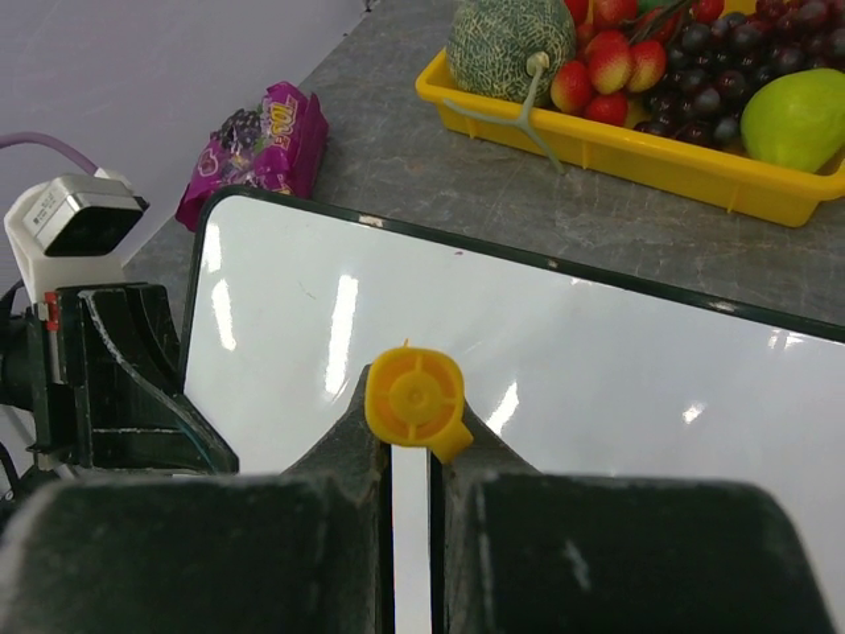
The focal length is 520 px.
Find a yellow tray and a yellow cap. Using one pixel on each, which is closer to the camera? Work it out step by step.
Yellow tray: at (729, 181), depth ≈ 38.0 cm
Yellow cap: at (415, 383), depth ≈ 8.2 cm
Depths: 8.2 < 38.0
Answer: yellow cap
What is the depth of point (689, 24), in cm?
42.6
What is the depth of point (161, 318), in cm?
30.3
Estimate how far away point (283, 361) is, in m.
0.26
